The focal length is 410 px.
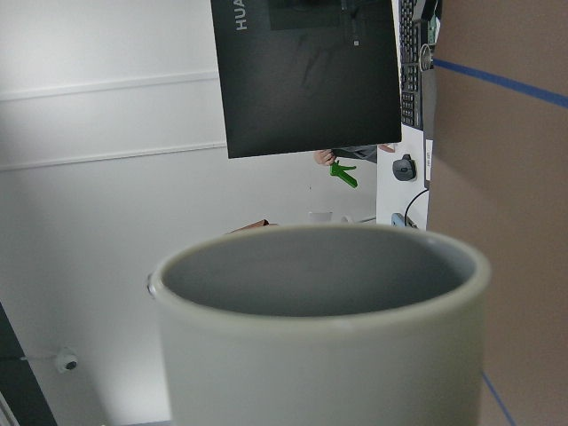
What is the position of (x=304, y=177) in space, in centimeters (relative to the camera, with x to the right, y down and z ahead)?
(13.2, -22.6, 275.1)

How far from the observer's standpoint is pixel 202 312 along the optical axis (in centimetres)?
9.1

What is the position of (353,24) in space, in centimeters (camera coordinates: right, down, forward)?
(11.9, -32.6, 71.4)

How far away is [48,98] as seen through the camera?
2.41 meters

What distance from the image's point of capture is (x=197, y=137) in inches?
101.68

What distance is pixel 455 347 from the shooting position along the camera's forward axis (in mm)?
93

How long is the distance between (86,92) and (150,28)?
0.54 m

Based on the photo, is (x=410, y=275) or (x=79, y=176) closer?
(x=410, y=275)

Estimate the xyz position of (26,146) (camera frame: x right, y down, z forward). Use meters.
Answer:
(-1.589, -0.398, 2.513)

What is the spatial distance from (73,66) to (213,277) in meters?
2.67

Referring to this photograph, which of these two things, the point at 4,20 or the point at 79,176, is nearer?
the point at 4,20

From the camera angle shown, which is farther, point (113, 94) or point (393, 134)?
point (113, 94)

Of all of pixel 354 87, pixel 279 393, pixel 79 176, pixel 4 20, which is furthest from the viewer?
pixel 79 176

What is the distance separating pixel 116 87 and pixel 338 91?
6.867ft

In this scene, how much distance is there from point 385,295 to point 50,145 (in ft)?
9.32

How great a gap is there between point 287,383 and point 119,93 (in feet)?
8.74

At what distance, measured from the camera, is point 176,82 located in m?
2.44

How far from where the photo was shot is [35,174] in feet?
8.48

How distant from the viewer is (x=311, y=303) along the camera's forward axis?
14.8 centimetres

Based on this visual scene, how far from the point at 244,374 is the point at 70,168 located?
2863 mm

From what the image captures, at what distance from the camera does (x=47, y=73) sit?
2359 mm

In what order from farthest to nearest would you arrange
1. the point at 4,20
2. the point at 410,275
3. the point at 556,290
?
the point at 4,20 → the point at 556,290 → the point at 410,275

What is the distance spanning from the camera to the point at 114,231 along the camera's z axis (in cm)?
278.8
